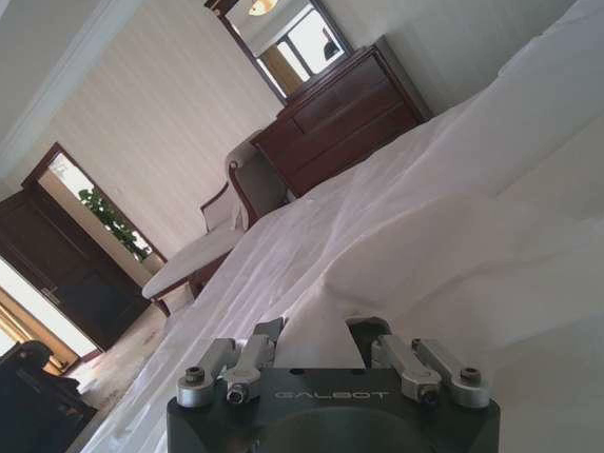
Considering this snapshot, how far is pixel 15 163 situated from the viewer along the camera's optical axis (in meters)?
4.513

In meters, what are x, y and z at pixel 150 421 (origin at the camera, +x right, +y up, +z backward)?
(-0.312, -0.402, -0.831)

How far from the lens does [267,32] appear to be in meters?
3.131

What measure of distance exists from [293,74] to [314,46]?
259 millimetres

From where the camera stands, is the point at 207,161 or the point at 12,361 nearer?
the point at 12,361

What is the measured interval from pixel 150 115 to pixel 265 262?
10.189ft

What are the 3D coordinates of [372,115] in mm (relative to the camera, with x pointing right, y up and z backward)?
(473, 745, -2795)

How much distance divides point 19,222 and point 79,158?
990 mm

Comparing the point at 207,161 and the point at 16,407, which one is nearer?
the point at 16,407

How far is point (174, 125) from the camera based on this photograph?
377.4 centimetres

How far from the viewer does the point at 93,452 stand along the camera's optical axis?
84.1cm

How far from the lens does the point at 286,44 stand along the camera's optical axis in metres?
3.140

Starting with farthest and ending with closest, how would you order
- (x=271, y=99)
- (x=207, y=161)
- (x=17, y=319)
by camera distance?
(x=17, y=319) > (x=207, y=161) > (x=271, y=99)

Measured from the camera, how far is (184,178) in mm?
4016

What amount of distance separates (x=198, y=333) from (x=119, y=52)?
10.876 feet

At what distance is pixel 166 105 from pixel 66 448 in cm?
284.7

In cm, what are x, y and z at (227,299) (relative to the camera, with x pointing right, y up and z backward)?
(-21.1, -20.8, -116.3)

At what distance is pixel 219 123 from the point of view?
363.9 centimetres

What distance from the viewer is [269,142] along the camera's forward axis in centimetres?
310.7

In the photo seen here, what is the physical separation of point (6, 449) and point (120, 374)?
0.919 metres

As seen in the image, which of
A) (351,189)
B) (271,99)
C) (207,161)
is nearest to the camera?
(351,189)

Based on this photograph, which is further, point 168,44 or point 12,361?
point 168,44

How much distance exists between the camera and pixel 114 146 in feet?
13.314
